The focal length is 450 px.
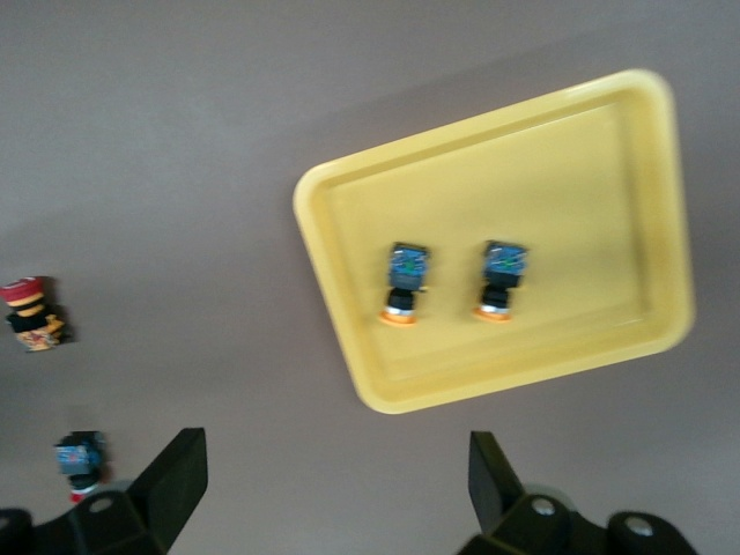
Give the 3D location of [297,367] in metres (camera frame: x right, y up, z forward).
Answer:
(-0.083, -0.096, 0.492)

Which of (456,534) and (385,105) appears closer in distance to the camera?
(385,105)

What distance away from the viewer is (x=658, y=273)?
0.43m

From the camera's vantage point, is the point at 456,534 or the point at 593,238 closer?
the point at 593,238

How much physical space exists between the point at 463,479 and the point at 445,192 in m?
0.33

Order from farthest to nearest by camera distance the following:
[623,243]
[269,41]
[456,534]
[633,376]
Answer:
[456,534], [633,376], [623,243], [269,41]

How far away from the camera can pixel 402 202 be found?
0.43 metres

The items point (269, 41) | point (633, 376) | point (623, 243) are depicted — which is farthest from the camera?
point (633, 376)

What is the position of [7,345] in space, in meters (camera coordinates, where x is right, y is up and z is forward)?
(-0.415, -0.075, 0.503)

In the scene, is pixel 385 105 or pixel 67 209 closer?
pixel 385 105

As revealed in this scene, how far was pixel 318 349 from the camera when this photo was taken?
0.48 m

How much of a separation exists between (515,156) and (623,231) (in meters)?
0.13

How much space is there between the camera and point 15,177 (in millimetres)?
447

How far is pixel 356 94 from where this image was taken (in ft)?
1.34

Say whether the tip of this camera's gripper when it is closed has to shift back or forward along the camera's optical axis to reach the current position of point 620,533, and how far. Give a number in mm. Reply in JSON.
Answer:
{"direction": "back", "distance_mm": 69}

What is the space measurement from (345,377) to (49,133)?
385 mm

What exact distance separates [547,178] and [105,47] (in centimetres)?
42.7

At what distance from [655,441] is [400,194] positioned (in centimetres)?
39.3

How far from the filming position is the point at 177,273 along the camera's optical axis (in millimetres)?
467

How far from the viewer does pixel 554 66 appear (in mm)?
391

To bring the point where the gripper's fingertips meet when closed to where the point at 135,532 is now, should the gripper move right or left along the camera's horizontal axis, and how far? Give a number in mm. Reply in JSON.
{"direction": "left", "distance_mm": 41}

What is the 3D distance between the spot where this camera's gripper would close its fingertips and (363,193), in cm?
30.4

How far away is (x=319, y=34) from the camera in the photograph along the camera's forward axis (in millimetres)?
395

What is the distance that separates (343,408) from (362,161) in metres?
0.27

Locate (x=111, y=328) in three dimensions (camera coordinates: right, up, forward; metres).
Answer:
(-0.288, -0.055, 0.490)

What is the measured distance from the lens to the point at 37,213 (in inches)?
17.97

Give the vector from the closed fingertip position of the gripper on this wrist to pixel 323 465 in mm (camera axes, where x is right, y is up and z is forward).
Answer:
(-48, -160, 364)
